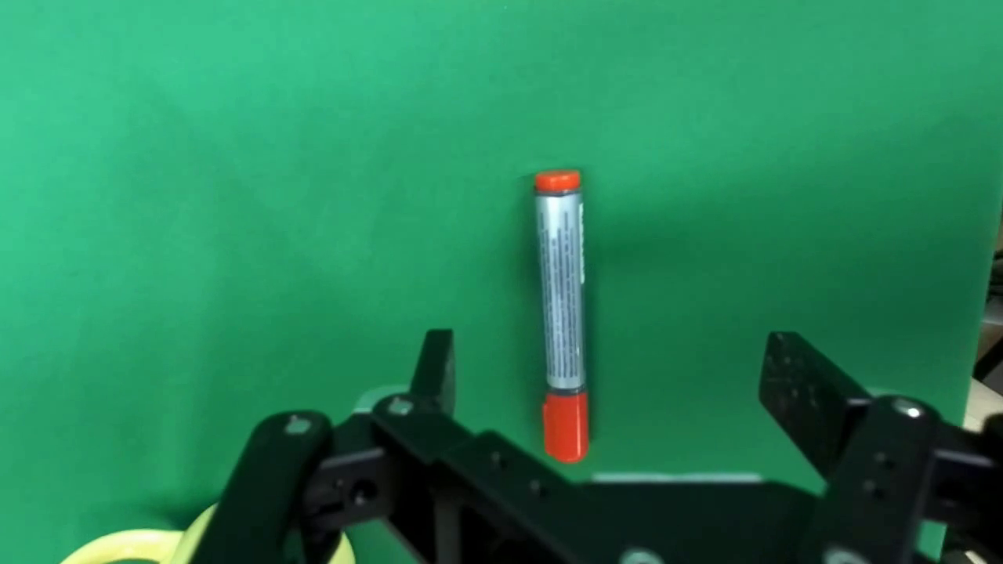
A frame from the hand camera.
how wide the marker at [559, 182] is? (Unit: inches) About 0.6 inches
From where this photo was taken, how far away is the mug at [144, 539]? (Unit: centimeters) About 26.4 centimeters
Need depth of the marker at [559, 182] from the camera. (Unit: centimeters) About 21.5 centimeters
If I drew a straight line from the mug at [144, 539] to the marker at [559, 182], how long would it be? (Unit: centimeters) About 24.7 centimeters
